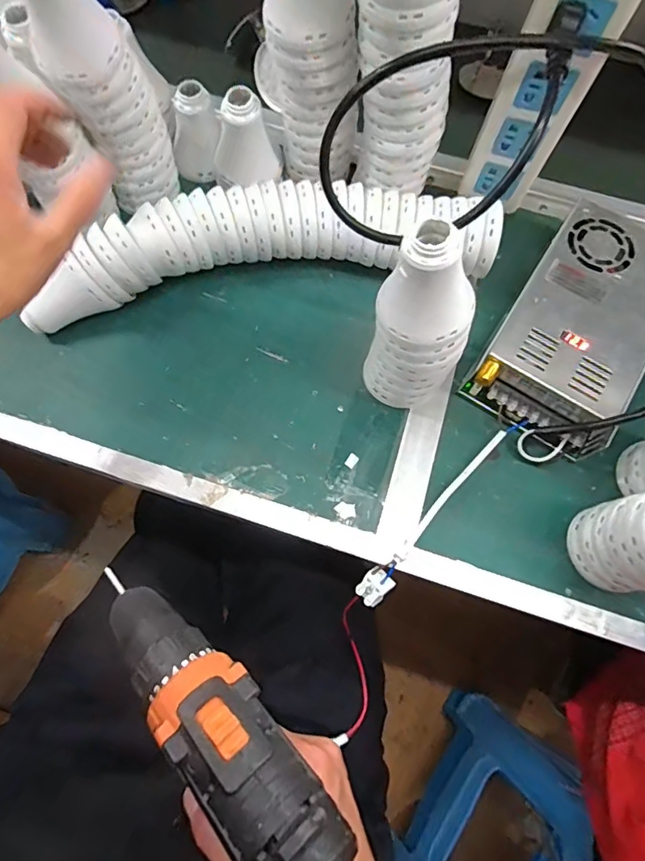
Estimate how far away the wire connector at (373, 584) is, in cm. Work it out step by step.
Edges: (392, 569), (362, 603)
True size: about 3.6 cm
Size in the image = sqrt((392 - 362)^2 + (603 - 569)^2) = 45 px
Focal length: about 500 px
Depth = focal length * true size / size in the image = 500 * 3.6 / 45 = 40.0 cm
